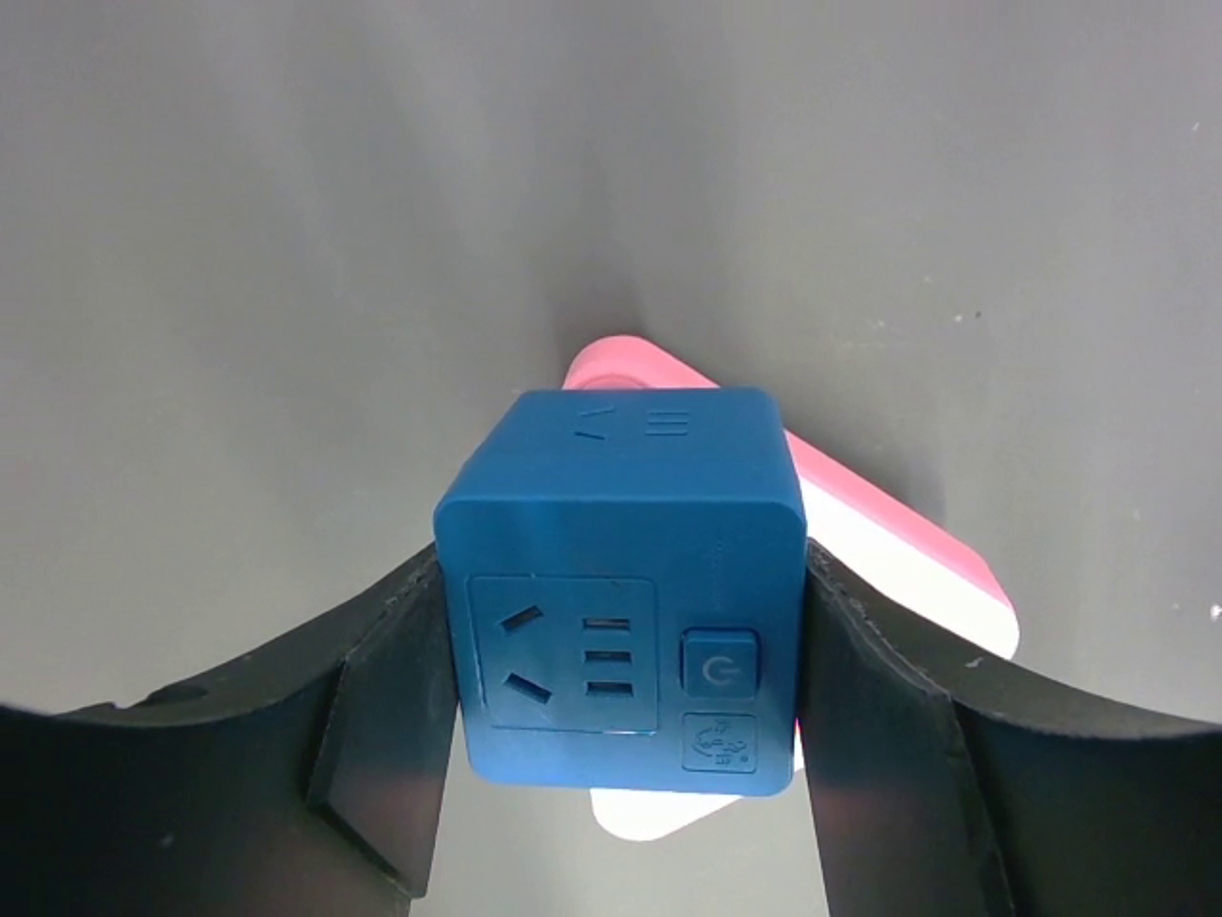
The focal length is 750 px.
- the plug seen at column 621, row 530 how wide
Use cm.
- Approx. 5.7 cm
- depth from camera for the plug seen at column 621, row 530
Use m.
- Approx. 0.114 m
